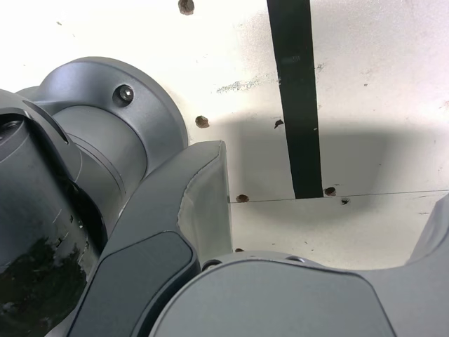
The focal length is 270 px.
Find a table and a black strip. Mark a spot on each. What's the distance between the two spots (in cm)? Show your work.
Table: pixel (393, 70), depth ≈ 14.2 cm
Black strip: pixel (298, 98), depth ≈ 16.0 cm
Gap across the image ≈ 4.6 cm
Depth gap = 16.0 - 14.2 = 1.8 cm
Total distance = √(gap across the image² + depth gap²) = √(4.6² + 1.8²) = 4.9 cm
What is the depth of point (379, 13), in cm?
12.9
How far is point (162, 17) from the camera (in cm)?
14.6
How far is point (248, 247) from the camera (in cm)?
25.0
